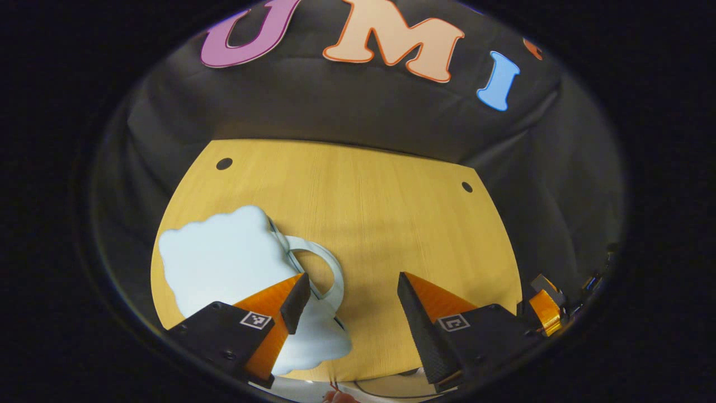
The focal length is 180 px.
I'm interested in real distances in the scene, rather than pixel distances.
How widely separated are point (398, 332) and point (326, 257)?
0.760 ft

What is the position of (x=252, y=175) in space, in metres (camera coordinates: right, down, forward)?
(-0.282, -0.087, 0.410)

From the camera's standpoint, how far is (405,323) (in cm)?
27.9

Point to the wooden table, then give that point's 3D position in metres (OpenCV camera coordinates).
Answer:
(391, 212), at (0.082, 0.024, 0.436)

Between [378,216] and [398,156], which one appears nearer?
[378,216]

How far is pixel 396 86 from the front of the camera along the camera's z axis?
0.364 meters

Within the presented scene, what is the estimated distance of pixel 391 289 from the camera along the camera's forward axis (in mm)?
322

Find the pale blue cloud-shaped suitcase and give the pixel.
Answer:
[218, 257]

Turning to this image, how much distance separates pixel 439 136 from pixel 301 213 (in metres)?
0.505

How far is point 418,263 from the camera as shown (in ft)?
1.211

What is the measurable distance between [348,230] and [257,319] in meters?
0.322

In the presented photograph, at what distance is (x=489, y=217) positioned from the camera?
518mm

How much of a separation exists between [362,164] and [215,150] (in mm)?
499

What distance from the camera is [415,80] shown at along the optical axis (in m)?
0.344

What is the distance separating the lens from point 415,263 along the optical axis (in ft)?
1.205

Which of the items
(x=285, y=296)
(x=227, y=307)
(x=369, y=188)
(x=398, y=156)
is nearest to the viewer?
(x=227, y=307)

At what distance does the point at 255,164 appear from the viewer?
433 millimetres

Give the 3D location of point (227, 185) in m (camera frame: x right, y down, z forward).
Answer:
(-0.340, -0.055, 0.373)

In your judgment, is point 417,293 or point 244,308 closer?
point 244,308
